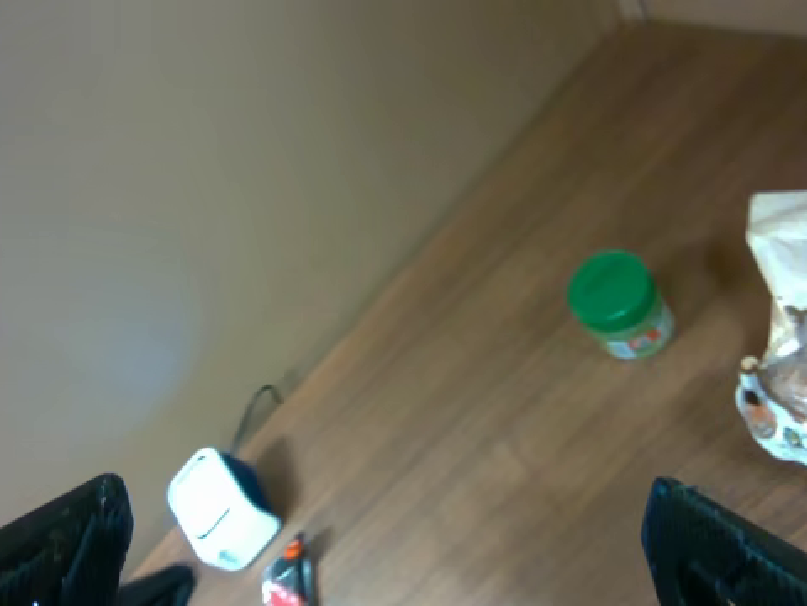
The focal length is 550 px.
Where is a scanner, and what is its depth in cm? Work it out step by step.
Position in the image: (224, 509)
Edges: (194, 457), (250, 562)
Apparent span = sqrt((250 - 194)^2 + (562 - 457)^2) = 119 px
Real span ≈ 14.4 cm
Distance from the camera = focal length * real span / apparent span = 550 * 14.4 / 119 = 66.6 cm
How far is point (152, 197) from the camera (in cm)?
57.2
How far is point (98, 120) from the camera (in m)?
0.516
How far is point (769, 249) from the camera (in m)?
0.415
